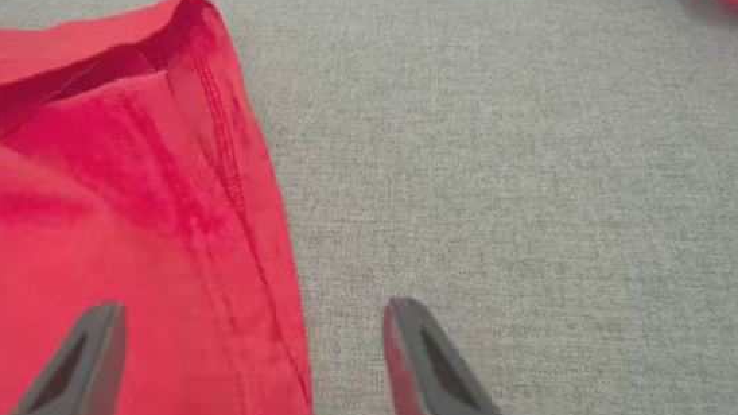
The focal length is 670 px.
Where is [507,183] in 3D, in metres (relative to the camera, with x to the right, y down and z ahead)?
(0.043, -0.007, 0.216)

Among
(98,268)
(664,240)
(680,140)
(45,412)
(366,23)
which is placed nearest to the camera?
(45,412)

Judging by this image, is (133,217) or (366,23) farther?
(366,23)

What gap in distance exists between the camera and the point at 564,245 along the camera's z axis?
0.198 meters

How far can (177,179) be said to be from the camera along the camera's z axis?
20.3 centimetres

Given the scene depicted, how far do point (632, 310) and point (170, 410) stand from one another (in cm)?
12.5

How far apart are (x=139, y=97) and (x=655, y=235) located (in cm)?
16.5

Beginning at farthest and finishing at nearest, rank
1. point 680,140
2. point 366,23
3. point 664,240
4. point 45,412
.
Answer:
point 366,23 → point 680,140 → point 664,240 → point 45,412

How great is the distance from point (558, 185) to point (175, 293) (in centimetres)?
12.2

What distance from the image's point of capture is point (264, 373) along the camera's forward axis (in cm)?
16.5

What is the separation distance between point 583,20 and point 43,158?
0.214 metres

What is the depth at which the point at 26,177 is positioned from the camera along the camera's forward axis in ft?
0.627

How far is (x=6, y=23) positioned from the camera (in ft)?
1.006

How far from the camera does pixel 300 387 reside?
0.540ft

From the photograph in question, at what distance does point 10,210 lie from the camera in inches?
7.38

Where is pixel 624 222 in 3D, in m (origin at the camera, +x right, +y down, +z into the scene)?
(0.074, 0.005, 0.205)

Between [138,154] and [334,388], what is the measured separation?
10.1 centimetres

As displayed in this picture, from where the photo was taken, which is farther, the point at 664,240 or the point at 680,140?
the point at 680,140

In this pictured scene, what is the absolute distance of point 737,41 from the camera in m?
0.272

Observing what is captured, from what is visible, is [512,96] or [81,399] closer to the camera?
[81,399]

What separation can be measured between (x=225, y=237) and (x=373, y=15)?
14.4 centimetres

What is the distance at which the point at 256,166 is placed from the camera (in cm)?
21.6

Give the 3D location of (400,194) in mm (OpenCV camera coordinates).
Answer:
(9, -4, 213)
